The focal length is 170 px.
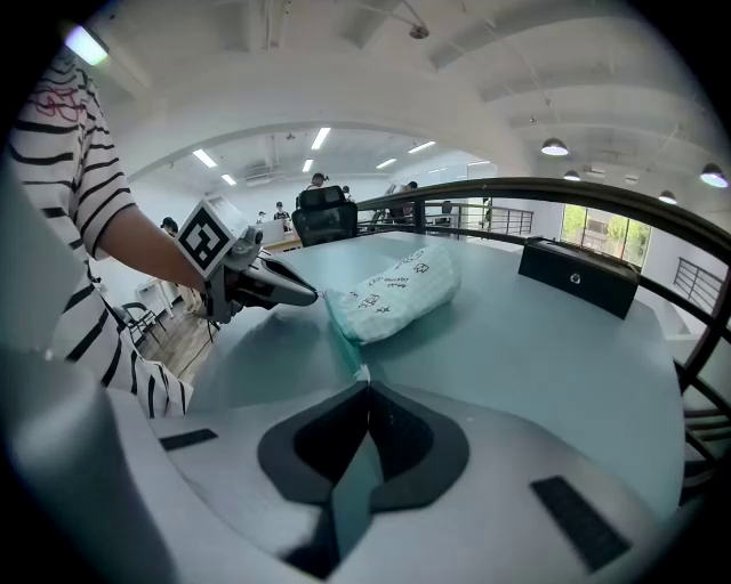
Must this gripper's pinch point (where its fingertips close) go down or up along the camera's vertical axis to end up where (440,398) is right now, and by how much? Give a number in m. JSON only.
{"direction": "down", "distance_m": 0.037}

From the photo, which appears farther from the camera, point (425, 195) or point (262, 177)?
point (262, 177)

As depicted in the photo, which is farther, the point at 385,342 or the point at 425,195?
the point at 425,195

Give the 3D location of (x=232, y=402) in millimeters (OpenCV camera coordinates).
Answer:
(-131, 102, 125)

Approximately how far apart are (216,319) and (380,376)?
0.22m

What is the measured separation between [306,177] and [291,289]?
234.29 inches

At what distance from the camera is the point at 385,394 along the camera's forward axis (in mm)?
83

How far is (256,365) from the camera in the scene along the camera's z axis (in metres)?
0.17

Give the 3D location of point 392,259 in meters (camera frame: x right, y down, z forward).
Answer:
(0.068, -0.105, 0.489)

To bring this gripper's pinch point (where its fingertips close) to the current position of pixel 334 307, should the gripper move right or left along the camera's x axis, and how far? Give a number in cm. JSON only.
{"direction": "left", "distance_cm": 3.5}

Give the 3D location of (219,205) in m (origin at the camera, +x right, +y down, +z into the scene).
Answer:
(-0.180, -0.110, 0.157)

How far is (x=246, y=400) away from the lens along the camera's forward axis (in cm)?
12.8

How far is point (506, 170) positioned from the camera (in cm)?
318.7

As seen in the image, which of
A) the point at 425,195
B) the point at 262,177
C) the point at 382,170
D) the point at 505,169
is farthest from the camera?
the point at 382,170

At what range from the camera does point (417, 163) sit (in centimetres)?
481.9

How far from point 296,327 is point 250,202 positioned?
6.07 m

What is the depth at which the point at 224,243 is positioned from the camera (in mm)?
148

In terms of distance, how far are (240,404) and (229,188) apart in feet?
21.48

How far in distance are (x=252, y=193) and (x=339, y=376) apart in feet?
20.44

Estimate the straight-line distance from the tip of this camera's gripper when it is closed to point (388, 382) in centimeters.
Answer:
5.2

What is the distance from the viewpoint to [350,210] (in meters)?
1.28

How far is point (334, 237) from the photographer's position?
133.3 cm

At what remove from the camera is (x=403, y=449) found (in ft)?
0.22

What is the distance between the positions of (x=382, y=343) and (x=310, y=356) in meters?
0.08

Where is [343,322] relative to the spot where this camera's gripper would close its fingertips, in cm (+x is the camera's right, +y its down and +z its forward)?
(-2.0, -2.5, 7.6)

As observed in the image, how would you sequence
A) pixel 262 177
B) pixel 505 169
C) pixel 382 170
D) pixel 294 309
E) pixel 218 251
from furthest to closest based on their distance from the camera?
pixel 382 170 > pixel 262 177 > pixel 505 169 > pixel 294 309 > pixel 218 251

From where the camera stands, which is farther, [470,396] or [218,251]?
[218,251]
